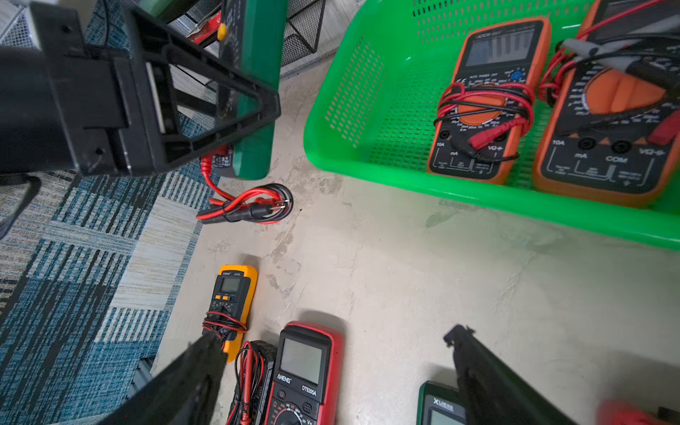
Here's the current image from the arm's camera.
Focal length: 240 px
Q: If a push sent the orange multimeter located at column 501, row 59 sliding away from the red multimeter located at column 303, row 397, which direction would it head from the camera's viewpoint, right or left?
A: right
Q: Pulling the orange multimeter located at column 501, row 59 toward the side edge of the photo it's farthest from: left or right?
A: left
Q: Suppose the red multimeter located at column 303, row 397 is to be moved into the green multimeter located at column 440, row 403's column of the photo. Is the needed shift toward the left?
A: no
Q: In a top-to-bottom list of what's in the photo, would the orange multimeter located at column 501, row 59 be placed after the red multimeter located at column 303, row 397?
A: no
